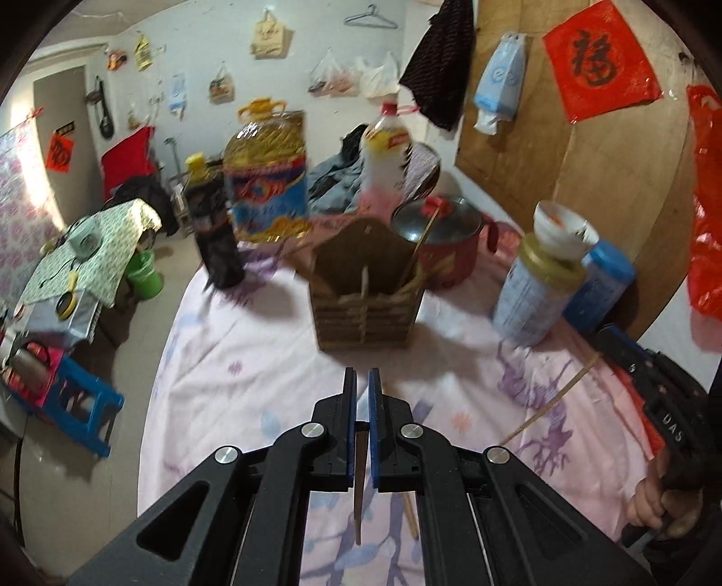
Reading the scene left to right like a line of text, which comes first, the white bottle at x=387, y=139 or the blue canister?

the white bottle

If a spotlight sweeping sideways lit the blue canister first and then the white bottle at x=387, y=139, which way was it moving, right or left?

left

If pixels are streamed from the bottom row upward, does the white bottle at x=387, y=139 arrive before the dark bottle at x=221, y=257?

no

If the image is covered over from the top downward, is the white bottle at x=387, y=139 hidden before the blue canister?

yes

